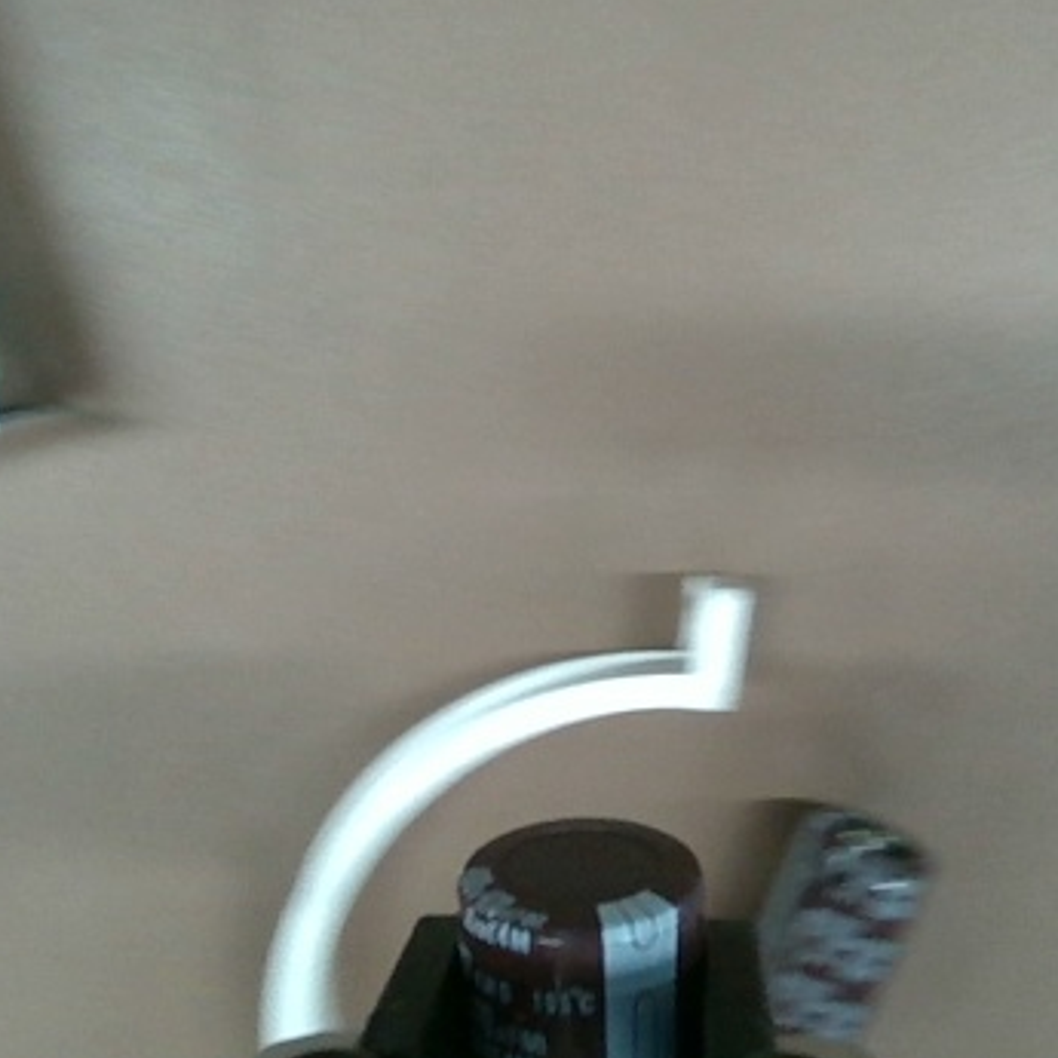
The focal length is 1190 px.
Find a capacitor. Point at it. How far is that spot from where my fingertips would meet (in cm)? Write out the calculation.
Where the fingertips would meet: at (582, 1027), depth: about 16.4 cm
Capacitor: at (847, 887), depth: about 25.7 cm
Forward = object depth - fingertip depth = 25.7 - 16.4 = 9.3 cm
Right of the fingertips: about 5.2 cm
Down from the fingertips: about 0.5 cm
Total distance = sqrt(forward^2 + right^2 + down^2) = sqrt(9.3^2 + 5.2^2 + 0.5^2) = 10.7 cm
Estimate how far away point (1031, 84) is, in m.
0.250
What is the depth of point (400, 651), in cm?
26.3
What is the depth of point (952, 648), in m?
0.277
